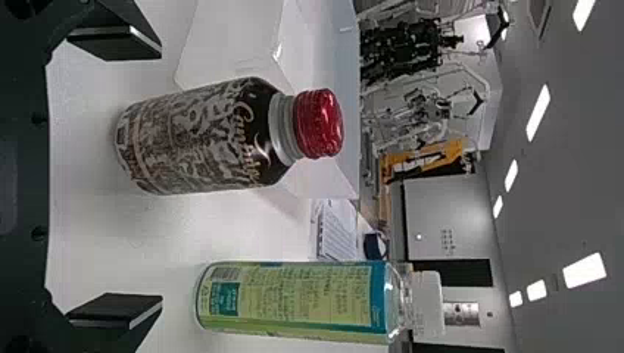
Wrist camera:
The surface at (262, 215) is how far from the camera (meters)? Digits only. 0.357
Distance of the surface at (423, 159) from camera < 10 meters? Yes
